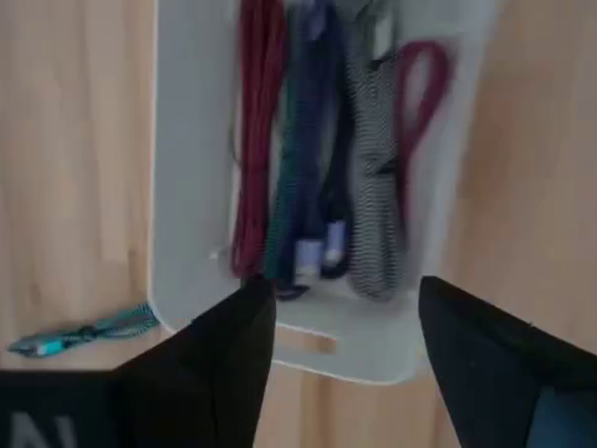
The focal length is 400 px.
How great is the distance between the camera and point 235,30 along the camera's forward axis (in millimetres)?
240

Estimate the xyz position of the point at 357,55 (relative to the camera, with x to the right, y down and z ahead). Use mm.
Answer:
(33, -94, 224)

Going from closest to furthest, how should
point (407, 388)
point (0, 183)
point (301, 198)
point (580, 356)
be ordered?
point (580, 356) < point (301, 198) < point (407, 388) < point (0, 183)

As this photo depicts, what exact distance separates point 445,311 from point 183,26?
7.33 inches

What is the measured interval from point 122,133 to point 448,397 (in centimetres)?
27.2

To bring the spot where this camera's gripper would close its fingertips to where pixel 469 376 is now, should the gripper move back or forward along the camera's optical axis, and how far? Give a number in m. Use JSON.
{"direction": "back", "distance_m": 0.030}

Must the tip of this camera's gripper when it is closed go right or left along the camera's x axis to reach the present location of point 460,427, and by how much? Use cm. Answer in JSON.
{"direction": "right", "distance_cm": 1.8}

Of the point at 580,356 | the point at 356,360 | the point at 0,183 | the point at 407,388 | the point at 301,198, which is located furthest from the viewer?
the point at 0,183

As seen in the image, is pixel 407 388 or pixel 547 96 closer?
pixel 547 96

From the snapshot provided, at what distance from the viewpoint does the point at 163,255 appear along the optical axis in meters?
0.207

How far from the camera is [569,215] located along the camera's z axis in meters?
0.233

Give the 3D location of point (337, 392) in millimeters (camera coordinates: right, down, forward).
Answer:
(29, 122, 288)

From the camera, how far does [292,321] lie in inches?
9.55

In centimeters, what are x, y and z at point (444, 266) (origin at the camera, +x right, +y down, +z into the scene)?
(9.5, 2.8, 25.6)

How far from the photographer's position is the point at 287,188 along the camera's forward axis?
9.59 inches

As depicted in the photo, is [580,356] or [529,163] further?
[529,163]

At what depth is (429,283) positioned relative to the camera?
0.101 m

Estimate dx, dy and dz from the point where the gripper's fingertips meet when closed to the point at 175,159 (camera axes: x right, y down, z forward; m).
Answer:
(-0.077, -0.052, 0.097)

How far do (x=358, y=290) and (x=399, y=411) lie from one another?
0.341 feet

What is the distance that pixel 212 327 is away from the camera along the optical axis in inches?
2.88

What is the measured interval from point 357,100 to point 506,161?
0.319 feet

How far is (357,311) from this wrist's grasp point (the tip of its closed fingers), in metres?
0.141

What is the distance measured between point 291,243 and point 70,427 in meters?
0.212

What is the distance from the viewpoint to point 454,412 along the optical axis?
0.279ft

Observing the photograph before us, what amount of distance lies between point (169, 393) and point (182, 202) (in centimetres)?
17.9

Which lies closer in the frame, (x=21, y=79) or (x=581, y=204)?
(x=581, y=204)

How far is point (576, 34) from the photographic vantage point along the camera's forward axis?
0.214 m
